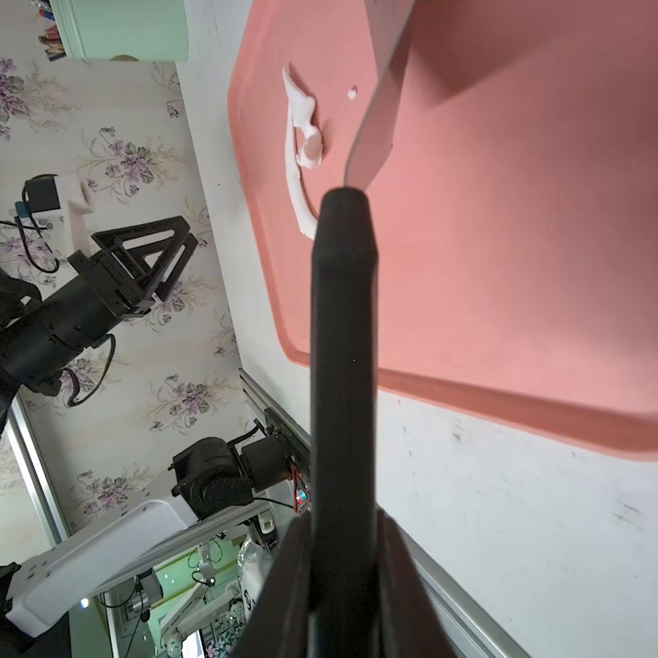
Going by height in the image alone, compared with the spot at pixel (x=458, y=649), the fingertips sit higher.
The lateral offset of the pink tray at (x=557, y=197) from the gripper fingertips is 7.4 cm to the right.
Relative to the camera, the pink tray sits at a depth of 12.5 cm.
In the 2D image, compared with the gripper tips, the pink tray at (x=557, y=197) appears higher.
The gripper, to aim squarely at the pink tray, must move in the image up.
